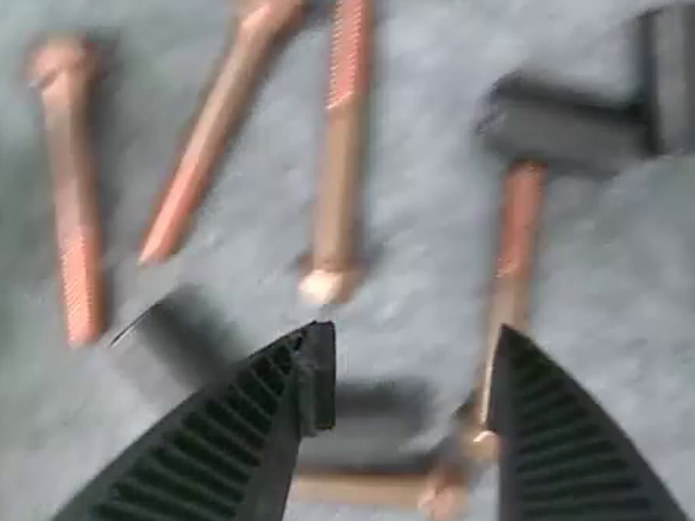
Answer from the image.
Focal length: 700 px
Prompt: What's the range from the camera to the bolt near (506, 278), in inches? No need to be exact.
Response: 7in or so.

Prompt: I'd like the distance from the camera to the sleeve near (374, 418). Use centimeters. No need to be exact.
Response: I'd estimate 18cm.

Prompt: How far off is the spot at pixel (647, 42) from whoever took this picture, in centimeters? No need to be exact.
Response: 17cm, roughly.

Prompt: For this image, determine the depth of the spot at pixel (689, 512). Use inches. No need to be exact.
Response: That's 8in.

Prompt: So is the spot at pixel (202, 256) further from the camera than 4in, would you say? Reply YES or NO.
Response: YES

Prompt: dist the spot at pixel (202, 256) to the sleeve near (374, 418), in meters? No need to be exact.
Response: I get 0.06m.

